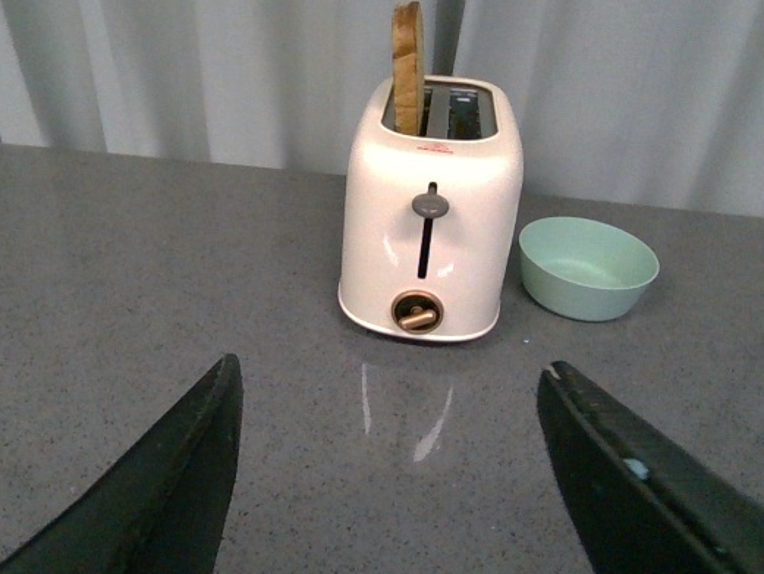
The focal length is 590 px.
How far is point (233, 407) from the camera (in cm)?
9.2
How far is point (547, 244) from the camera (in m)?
0.58
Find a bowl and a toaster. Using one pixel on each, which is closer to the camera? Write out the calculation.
Bowl: at (588, 269), depth ≈ 57.5 cm
Toaster: at (431, 195), depth ≈ 37.5 cm
Depths: 37.5 < 57.5
Closer: toaster
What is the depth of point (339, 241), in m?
0.61
